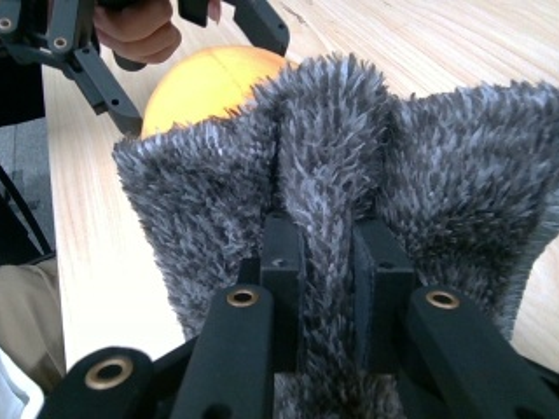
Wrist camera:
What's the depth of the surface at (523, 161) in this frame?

3.2 in

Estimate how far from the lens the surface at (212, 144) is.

3.3 in

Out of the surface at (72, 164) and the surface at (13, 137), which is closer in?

The surface at (72, 164)

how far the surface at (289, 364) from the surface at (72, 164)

11.5 in

